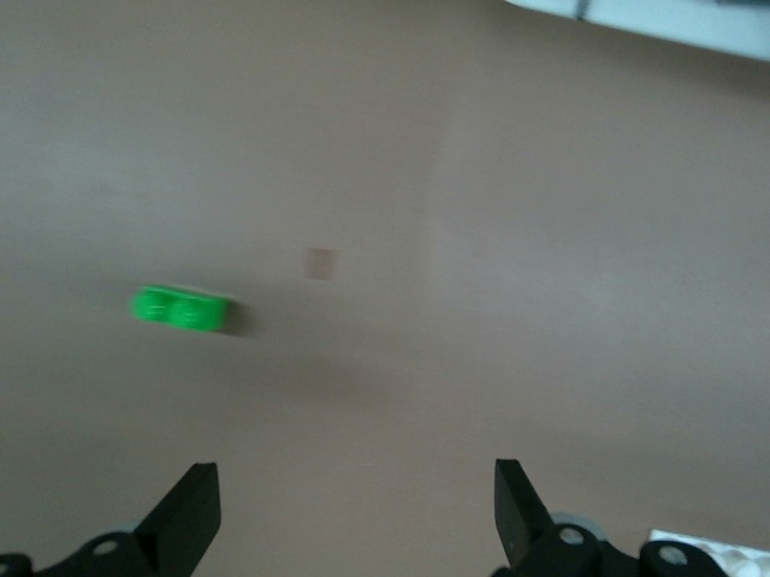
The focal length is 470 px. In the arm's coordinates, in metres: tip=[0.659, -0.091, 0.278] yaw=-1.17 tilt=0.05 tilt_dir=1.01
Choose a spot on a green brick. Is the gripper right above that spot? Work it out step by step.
Green brick: at (182, 309)
Spot straight below the gripper: (387, 343)
Error right in the picture ≈ -0.179 m
Error up in the picture ≈ 0.040 m
Picture right, in the arm's axes = (cos(yaw), sin(yaw)) = (cos(-1.17), sin(-1.17)) = (0.390, -0.921)
Picture up, in the arm's axes = (-sin(yaw), cos(yaw)) = (0.921, 0.390)
Move = error right × picture right + error up × picture up = -0.179 × (0.390, -0.921) + 0.040 × (0.921, 0.390) = (-0.033, 0.180) m
Goal = tip + move = (0.659, -0.091) + (-0.033, 0.180) = (0.626, 0.089) m
Length of the move = √((-0.033)² + 0.180²) = 0.183 m
Lined up (within 0.02 m)? 0.183 ≥ 0.02, so no
